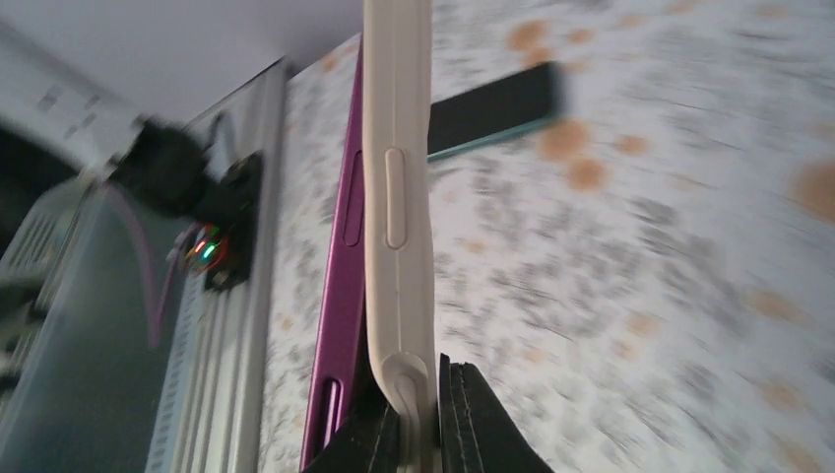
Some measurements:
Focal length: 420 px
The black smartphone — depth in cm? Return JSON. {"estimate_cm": 37.6}
